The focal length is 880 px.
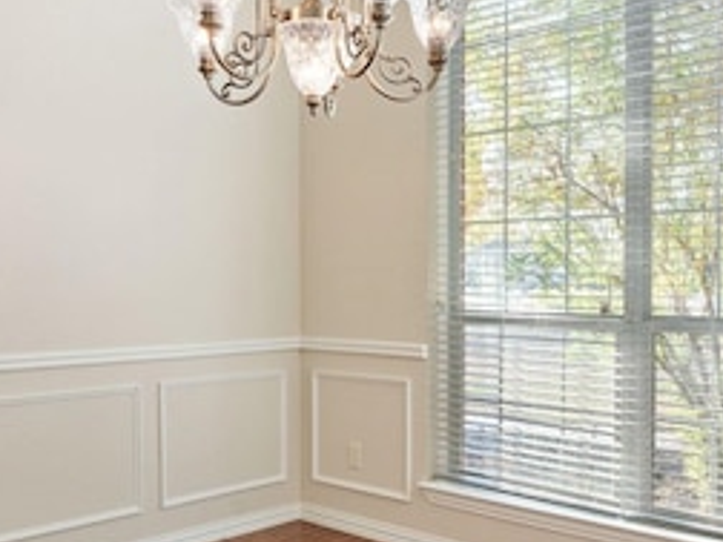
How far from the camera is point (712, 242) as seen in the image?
310cm

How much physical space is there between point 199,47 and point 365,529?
2713 millimetres

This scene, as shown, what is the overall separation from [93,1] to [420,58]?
1.40 meters

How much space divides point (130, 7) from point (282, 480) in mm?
2319

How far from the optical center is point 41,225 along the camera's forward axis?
346 cm

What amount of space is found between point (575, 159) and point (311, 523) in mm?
2201

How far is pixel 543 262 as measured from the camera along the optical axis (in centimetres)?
359

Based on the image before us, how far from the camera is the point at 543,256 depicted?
358 centimetres

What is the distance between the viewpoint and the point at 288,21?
82.7 inches

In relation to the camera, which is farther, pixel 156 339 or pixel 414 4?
pixel 156 339

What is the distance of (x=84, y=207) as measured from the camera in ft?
11.8

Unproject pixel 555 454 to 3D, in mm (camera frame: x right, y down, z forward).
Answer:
(784, 749, 3575)

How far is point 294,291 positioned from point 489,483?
4.48ft

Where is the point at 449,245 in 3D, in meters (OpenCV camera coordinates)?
(0.39, -0.11, 3.94)

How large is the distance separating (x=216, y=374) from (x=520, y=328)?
1419 millimetres

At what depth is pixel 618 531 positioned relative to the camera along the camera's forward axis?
3286mm

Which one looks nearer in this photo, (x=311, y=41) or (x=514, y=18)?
(x=311, y=41)

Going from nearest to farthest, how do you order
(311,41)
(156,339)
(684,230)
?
(311,41)
(684,230)
(156,339)

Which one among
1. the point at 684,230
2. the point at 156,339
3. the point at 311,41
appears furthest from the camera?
the point at 156,339

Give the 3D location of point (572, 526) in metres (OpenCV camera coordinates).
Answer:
(0.82, 1.00, 3.42)

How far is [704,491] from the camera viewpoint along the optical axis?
3148 millimetres

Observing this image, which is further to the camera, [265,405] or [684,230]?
[265,405]

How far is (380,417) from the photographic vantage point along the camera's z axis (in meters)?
4.12
